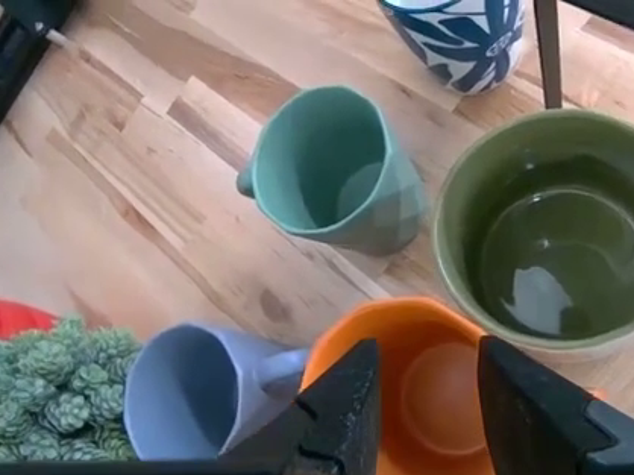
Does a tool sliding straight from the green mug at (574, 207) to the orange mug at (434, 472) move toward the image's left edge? yes
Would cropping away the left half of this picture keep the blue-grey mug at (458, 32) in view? yes
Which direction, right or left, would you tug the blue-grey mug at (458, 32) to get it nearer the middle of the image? left
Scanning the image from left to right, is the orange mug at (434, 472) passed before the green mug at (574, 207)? yes
